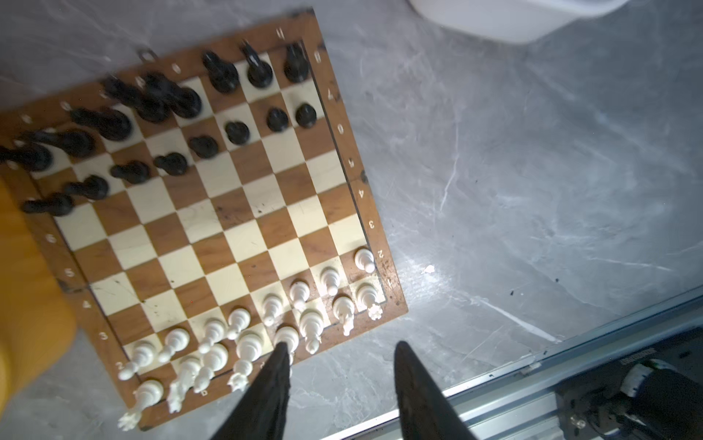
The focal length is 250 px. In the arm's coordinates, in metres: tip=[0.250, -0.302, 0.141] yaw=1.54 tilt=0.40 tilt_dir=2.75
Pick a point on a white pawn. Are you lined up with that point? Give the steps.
White pawn: at (145, 350)
Spot straight below the gripper: (320, 268)
Offset right in the image ≈ -0.133 m
Offset up in the image ≈ -0.053 m
Image right, in the arm's axes = (cos(yaw), sin(yaw)) = (cos(1.54), sin(1.54)) = (0.031, 1.000)
Image up, in the arm's axes = (-sin(yaw), cos(yaw)) = (-1.000, 0.031)
Move = offset right × image right + offset up × image up = -0.133 × (0.031, 1.000) + (-0.053) × (-1.000, 0.031) = (0.049, -0.135) m
Target = tip + move = (0.250, -0.302) + (0.049, -0.135) = (0.299, -0.437) m
Distance to move = √(0.049² + (-0.135)²) = 0.144 m
Lined up (within 0.02 m)? 0.144 ≥ 0.02, so no
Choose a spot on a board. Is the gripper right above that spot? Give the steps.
Board: at (179, 251)
Spot straight below the gripper: (320, 268)
Offset right in the image ≈ -0.108 m
Offset up in the image ≈ 0.017 m
Image right, in the arm's axes = (cos(yaw), sin(yaw)) = (cos(1.54), sin(1.54)) = (0.031, 1.000)
Image up, in the arm's axes = (-sin(yaw), cos(yaw)) = (-1.000, 0.031)
Move = offset right × image right + offset up × image up = -0.108 × (0.031, 1.000) + 0.017 × (-1.000, 0.031) = (-0.020, -0.107) m
Target = tip + move = (0.250, -0.302) + (-0.020, -0.107) = (0.230, -0.409) m
Distance to move = √((-0.020)² + (-0.107)²) = 0.109 m
Lined up (within 0.02 m)? 0.109 ≥ 0.02, so no
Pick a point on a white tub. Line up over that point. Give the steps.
White tub: at (513, 22)
Spot straight below the gripper: (320, 268)
Offset right in the image ≈ 0.136 m
Offset up in the image ≈ 0.170 m
Image right, in the arm's axes = (cos(yaw), sin(yaw)) = (cos(1.54), sin(1.54)) = (0.031, 1.000)
Image up, in the arm's axes = (-sin(yaw), cos(yaw)) = (-1.000, 0.031)
Move = offset right × image right + offset up × image up = 0.136 × (0.031, 1.000) + 0.170 × (-1.000, 0.031) = (-0.166, 0.141) m
Target = tip + move = (0.250, -0.302) + (-0.166, 0.141) = (0.084, -0.161) m
Distance to move = √((-0.166)² + 0.141²) = 0.218 m
Lined up to begin with (within 0.02 m)? 0.218 ≥ 0.02, so no
